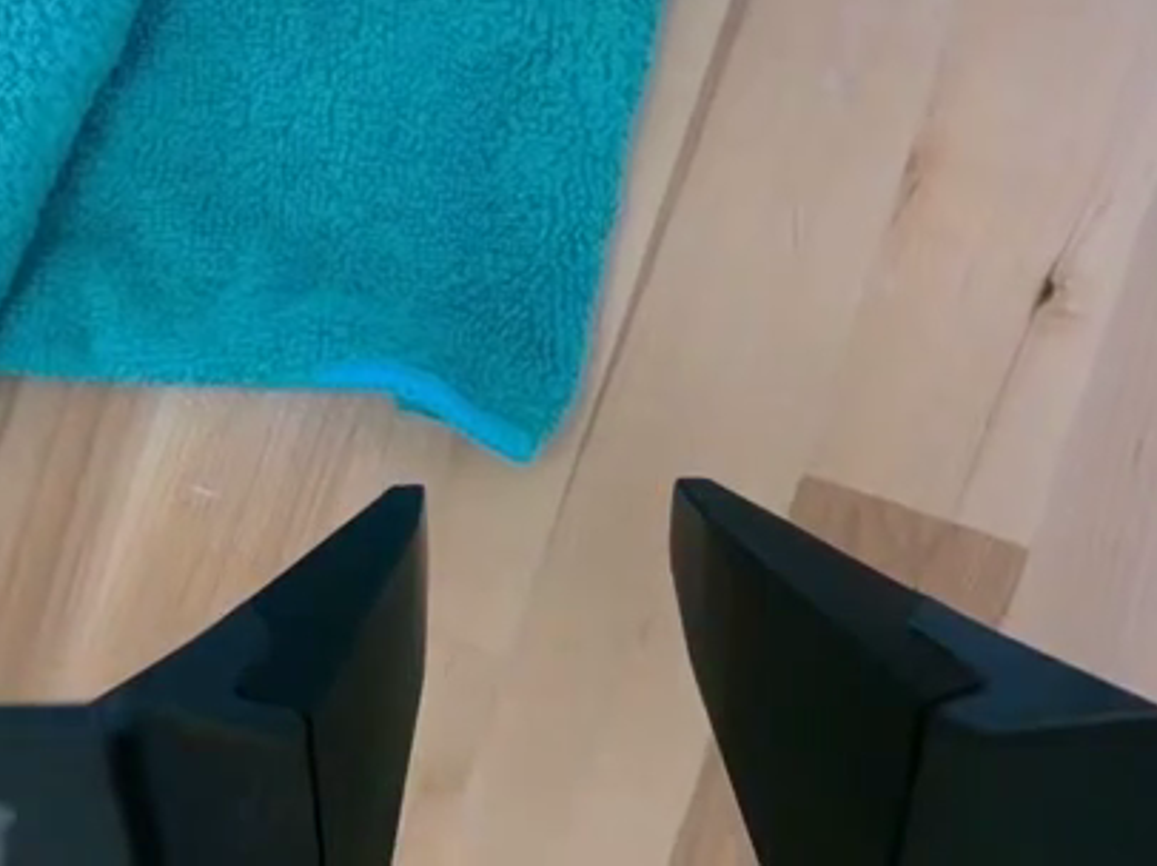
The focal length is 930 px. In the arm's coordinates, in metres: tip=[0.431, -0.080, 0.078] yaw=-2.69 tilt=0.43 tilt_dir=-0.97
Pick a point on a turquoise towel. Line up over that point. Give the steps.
Turquoise towel: at (175, 98)
Spot straight below the gripper: (537, 485)
Error right in the image ≈ -0.075 m
Error up in the image ≈ 0.082 m
Image right, in the arm's axes = (cos(yaw), sin(yaw)) = (cos(-2.69), sin(-2.69)) = (-0.900, -0.436)
Image up, in the arm's axes = (-sin(yaw), cos(yaw)) = (0.436, -0.900)
Move = error right · image right + error up · image up = -0.075 · (-0.900, -0.436) + 0.082 · (0.436, -0.900) = (0.103, -0.041) m
Goal = tip + move = (0.431, -0.080) + (0.103, -0.041) = (0.534, -0.121) m
Length of the move = √(0.103² + (-0.041)²) = 0.111 m
Lined up already (within 0.02 m)? 0.111 ≥ 0.02, so no
